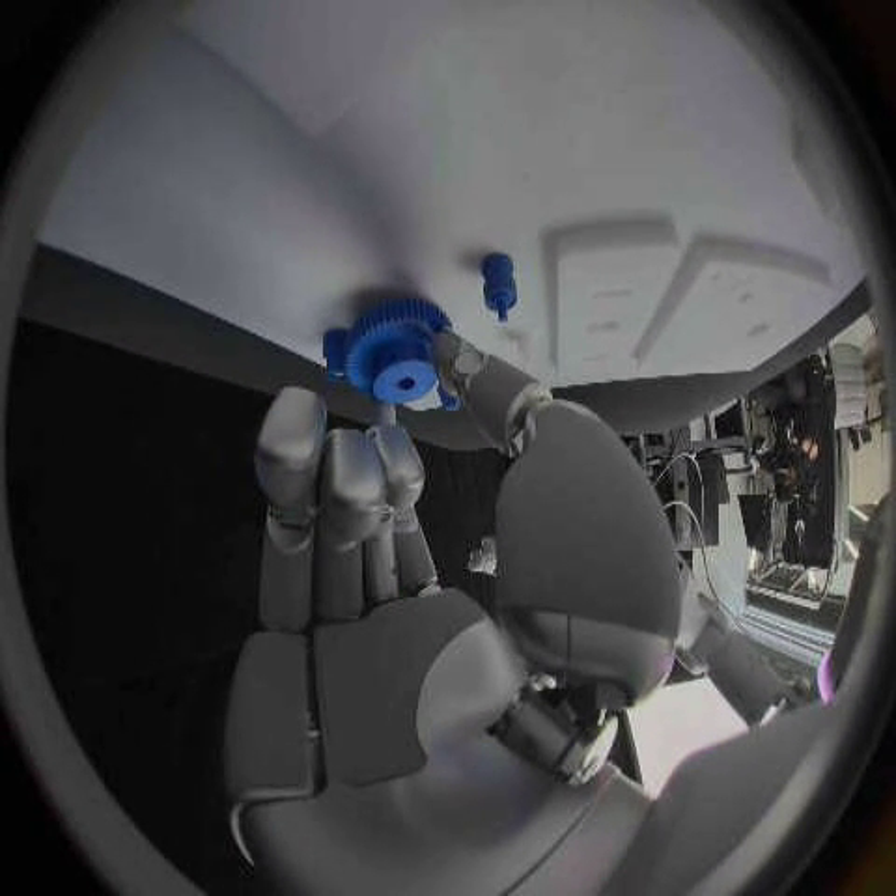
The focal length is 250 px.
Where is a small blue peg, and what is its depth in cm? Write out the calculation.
Location: (497, 280)
Endpoints: (495, 252), (503, 322)
Size in the image = √((503 − 495)² + (322 − 252)²) = 70 px
Real size ≈ 2.4 cm
Depth = focal length × real size / size in the image = 250 × 2.4 / 70 = 8.6 cm
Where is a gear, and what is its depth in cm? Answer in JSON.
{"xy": [394, 348], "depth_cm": 12.0}
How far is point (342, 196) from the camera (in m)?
0.062
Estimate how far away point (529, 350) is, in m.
0.166
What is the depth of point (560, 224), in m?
0.072
